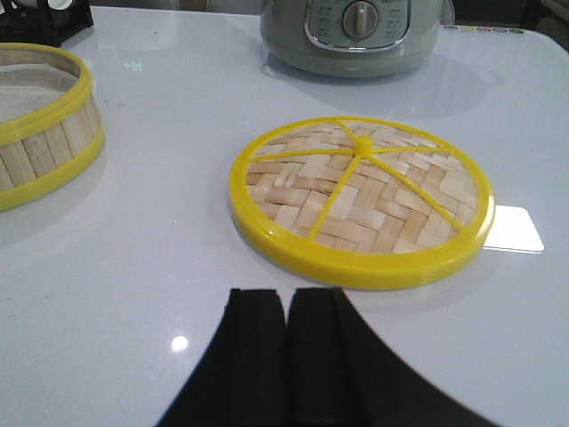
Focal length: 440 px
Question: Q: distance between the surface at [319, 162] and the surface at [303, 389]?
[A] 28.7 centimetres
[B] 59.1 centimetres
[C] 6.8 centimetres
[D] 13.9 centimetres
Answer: A

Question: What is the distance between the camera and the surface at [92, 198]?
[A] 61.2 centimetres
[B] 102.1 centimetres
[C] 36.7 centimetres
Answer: C

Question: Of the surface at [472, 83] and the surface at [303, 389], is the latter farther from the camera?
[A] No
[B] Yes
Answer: A

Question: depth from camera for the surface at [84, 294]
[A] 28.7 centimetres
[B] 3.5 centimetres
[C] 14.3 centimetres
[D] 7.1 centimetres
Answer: A

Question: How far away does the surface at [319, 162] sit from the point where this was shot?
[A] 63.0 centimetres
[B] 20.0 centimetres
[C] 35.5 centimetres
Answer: C

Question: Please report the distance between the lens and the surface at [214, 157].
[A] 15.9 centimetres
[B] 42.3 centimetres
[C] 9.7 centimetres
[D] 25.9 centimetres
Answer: B

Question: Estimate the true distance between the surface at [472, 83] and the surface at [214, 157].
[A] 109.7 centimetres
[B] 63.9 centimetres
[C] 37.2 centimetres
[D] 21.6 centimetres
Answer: C

